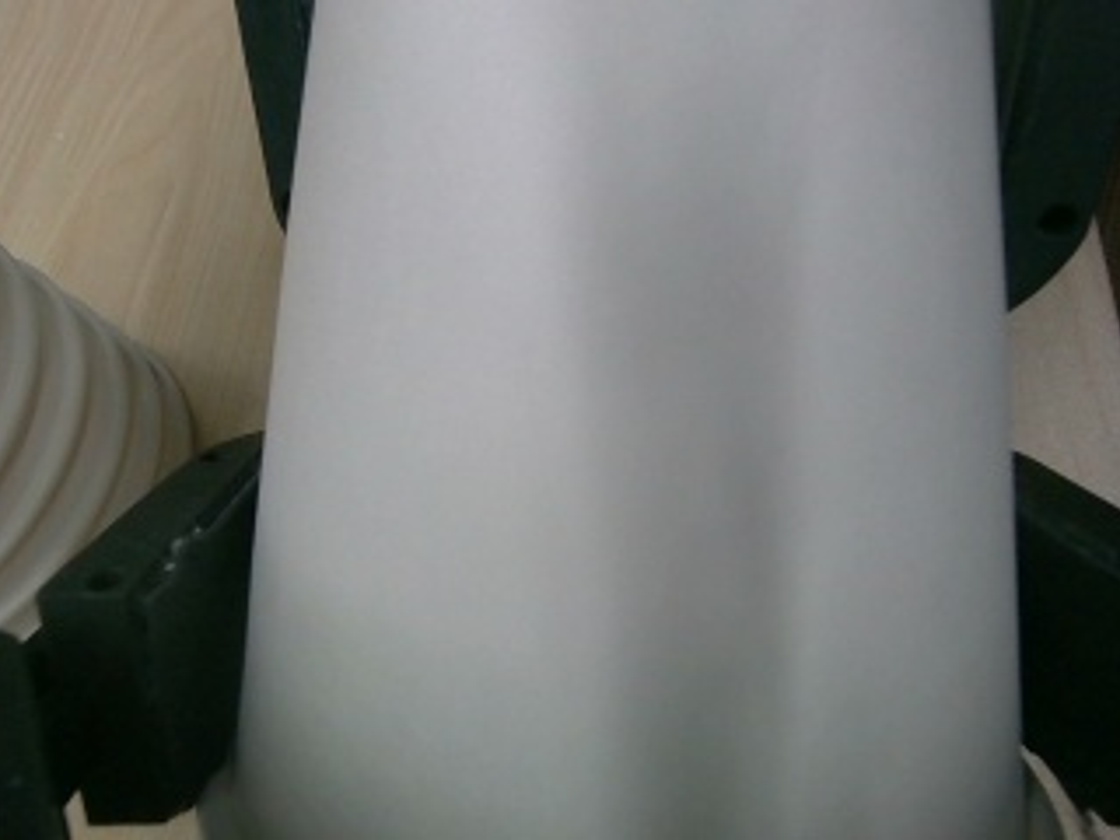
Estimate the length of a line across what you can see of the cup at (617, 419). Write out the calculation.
Real size ≈ 6.2 cm
Endpoints: (267, 419), (1006, 419)
Apparent size = 1006 − 267 = 739 px
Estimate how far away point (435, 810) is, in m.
0.06
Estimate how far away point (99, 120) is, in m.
0.23
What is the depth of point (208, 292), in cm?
19.9
